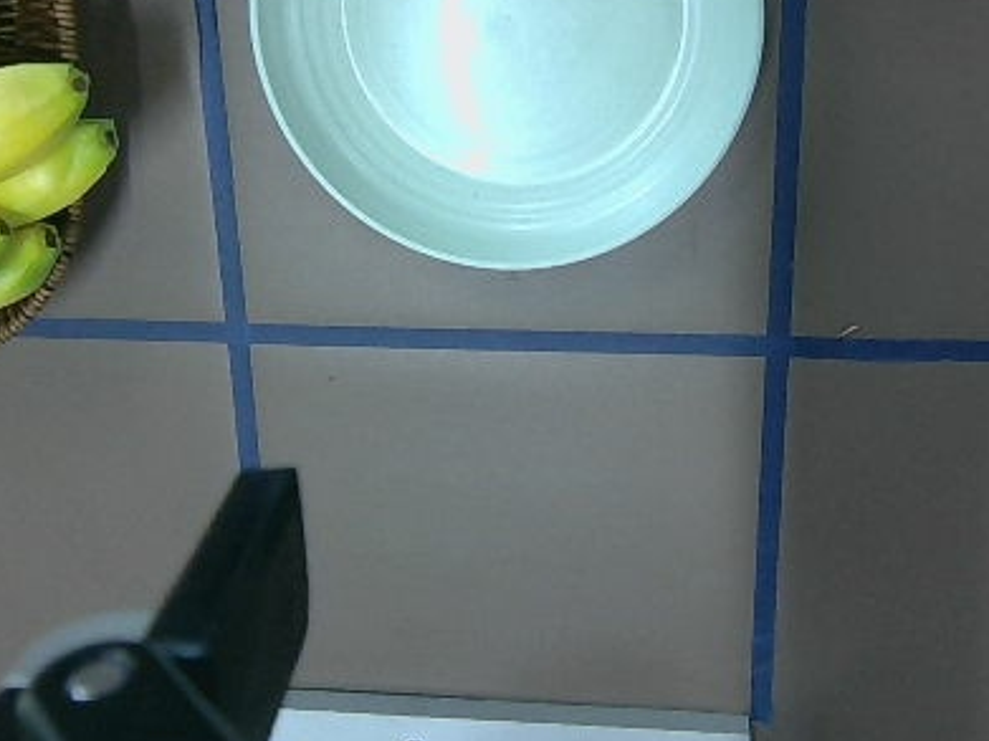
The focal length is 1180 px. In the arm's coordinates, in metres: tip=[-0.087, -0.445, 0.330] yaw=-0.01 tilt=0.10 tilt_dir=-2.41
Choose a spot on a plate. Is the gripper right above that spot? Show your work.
Plate: pixel (509, 1)
Spot straight below the gripper: (679, 78)
Offset right in the image ≈ -0.067 m
Offset up in the image ≈ 0.031 m
Image right, in the arm's axes = (cos(yaw), sin(yaw)) = (cos(-0.01), sin(-0.01)) = (1.000, -0.010)
Image up, in the arm's axes = (-sin(yaw), cos(yaw)) = (0.010, 1.000)
Move = offset right × image right + offset up × image up = -0.067 × (1.000, -0.010) + 0.031 × (0.010, 1.000) = (-0.067, 0.032) m
Target = tip + move = (-0.087, -0.445) + (-0.067, 0.032) = (-0.154, -0.413) m
Distance to move = √((-0.067)² + 0.032²) = 0.074 m
Lined up (within 0.02 m)? 0.074 ≥ 0.02, so no
